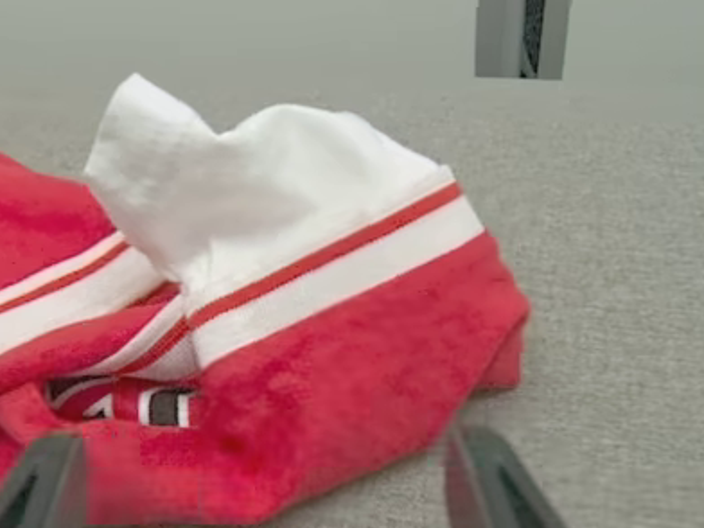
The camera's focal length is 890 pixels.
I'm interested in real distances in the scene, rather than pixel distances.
A straight line from the point at 690,498 to the point at 668,153 would be 6.7 inches long.
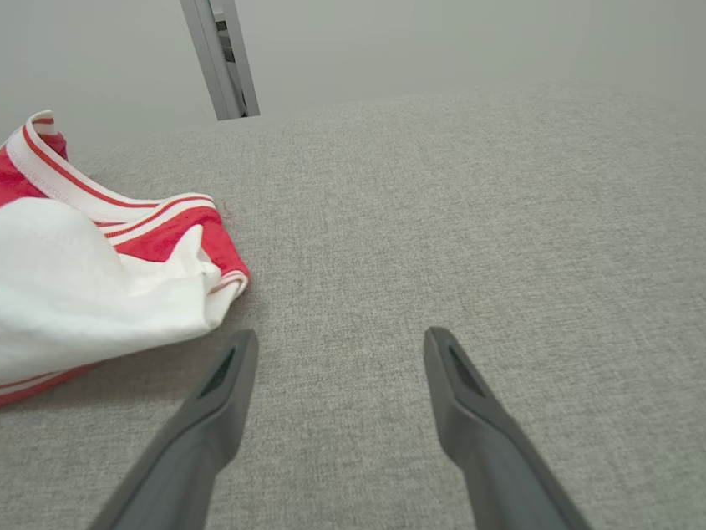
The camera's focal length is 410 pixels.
A straight line from the point at 28,299 to the point at 587,262 would be 8.4 inches long.
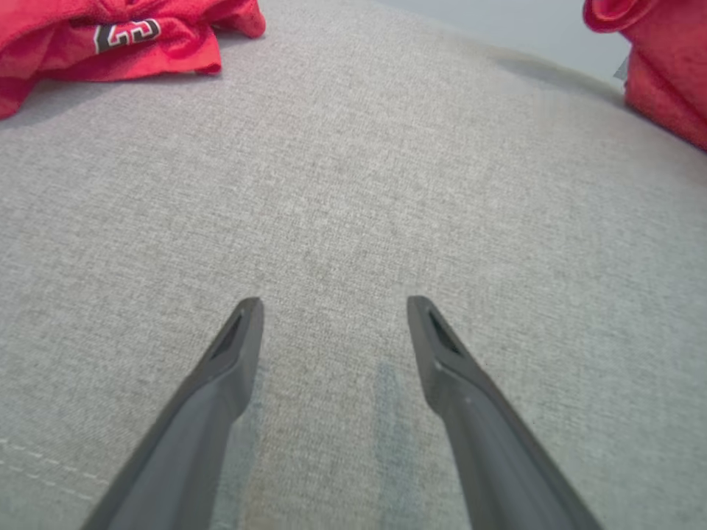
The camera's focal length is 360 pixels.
A straight line from the point at 381,19 to the point at 1,110 would be 11.2 inches long.
